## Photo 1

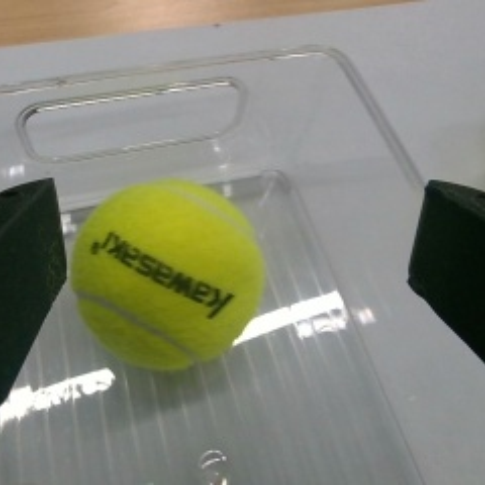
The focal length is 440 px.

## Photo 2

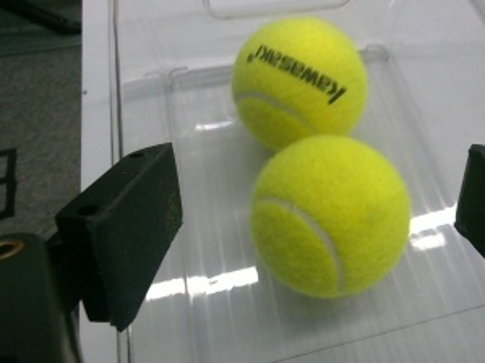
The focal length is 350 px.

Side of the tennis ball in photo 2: right.
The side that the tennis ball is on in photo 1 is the left.
